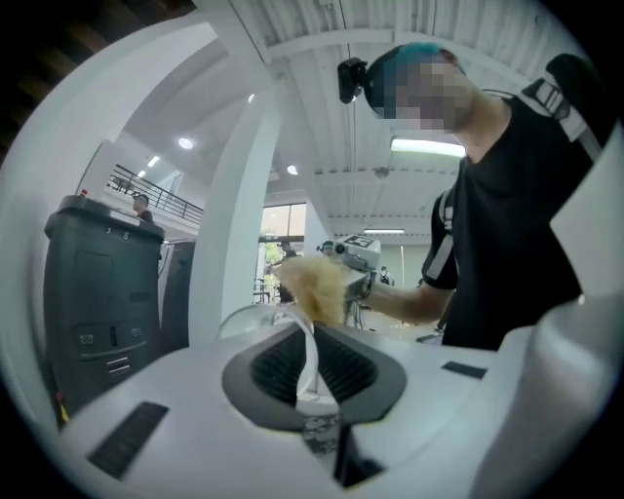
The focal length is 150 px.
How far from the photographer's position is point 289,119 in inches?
48.37

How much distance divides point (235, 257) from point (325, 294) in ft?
1.886

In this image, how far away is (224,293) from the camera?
52.2cm

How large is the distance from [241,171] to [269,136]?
39.2 centimetres

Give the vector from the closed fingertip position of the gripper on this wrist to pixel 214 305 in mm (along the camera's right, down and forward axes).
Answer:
(-400, 176, 405)

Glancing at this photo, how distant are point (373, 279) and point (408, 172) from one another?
2754mm

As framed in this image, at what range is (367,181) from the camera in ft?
7.362

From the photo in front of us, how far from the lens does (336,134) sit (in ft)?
5.192

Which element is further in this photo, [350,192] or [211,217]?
[350,192]

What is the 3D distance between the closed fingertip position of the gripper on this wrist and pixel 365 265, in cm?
16.6

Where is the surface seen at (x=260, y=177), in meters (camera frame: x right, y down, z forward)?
(-0.273, -0.395, 0.742)

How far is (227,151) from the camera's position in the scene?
0.712 m

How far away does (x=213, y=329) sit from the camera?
0.496 meters

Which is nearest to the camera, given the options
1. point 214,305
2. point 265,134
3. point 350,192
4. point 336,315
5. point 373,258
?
point 336,315

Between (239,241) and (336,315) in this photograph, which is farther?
(239,241)

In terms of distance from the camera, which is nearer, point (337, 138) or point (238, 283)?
point (238, 283)

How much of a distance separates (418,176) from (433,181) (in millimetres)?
395

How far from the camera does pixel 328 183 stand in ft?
7.786

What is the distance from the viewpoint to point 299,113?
1.264m

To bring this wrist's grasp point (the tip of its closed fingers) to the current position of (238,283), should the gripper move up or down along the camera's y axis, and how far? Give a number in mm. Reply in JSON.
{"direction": "down", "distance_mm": 96}

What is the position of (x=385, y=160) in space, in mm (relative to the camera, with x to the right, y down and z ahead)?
(1153, -1368, 1911)

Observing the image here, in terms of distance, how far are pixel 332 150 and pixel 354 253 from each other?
2.145 metres

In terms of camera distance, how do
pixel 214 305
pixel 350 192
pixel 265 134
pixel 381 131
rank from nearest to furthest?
1. pixel 214 305
2. pixel 265 134
3. pixel 381 131
4. pixel 350 192

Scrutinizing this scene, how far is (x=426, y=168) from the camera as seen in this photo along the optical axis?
1.883m

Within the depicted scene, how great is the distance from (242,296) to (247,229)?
1.027 ft

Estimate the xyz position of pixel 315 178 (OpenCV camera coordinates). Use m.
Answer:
(0.086, -1.219, 2.393)

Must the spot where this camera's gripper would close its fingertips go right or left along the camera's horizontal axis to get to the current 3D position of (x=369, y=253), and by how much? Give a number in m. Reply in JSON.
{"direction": "right", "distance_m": 0.095}
